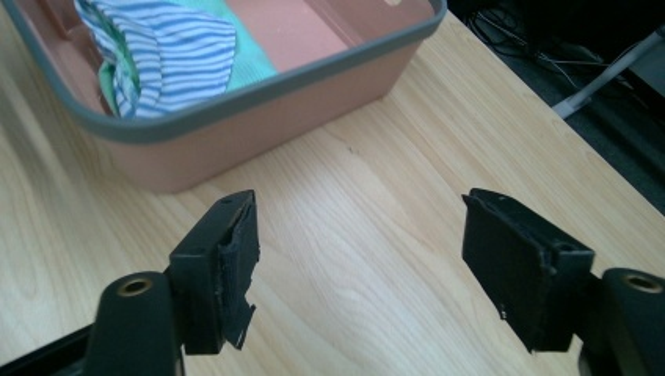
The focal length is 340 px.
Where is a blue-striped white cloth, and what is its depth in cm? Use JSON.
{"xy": [165, 43], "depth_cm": 26.0}
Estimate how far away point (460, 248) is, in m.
0.270
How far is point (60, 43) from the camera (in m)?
0.263
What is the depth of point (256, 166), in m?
0.261
